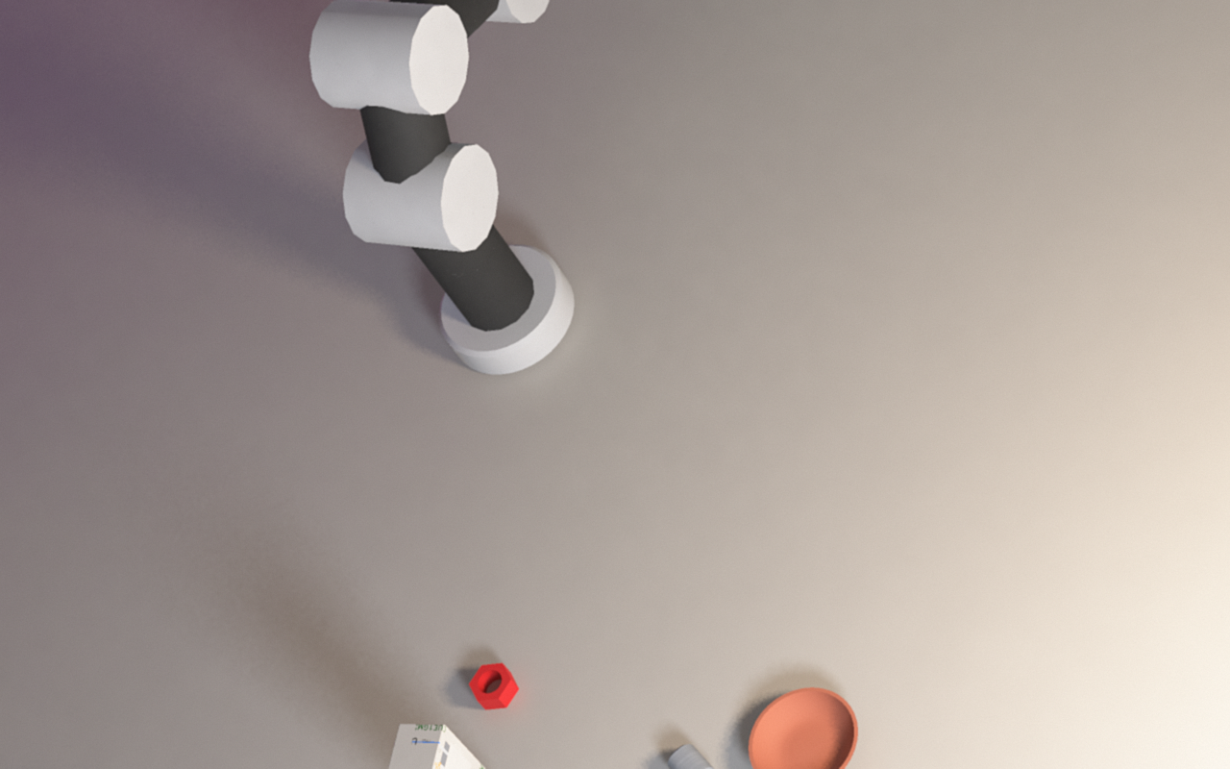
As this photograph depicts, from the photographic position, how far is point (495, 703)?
109.51 inches

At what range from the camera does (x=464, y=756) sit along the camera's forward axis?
2.609 meters

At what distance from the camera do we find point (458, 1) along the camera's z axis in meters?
2.851

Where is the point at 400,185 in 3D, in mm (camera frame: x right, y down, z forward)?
(-173, -160, 2805)

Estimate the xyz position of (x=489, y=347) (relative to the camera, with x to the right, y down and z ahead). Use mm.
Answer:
(-106, -31, 2944)

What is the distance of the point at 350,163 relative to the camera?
2833 mm

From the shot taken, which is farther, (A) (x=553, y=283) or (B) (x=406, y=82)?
(A) (x=553, y=283)

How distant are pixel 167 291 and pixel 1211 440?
1.003 m

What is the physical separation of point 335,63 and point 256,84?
1.706 ft

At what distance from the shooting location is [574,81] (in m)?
3.116

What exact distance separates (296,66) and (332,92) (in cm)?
48.9

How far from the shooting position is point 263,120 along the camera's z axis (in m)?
3.237

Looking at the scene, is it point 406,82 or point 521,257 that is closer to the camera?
point 406,82

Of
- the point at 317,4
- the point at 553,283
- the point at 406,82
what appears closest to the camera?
the point at 406,82

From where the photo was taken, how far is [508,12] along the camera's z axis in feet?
9.670

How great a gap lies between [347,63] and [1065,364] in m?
0.615

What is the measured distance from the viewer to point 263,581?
9.677 ft

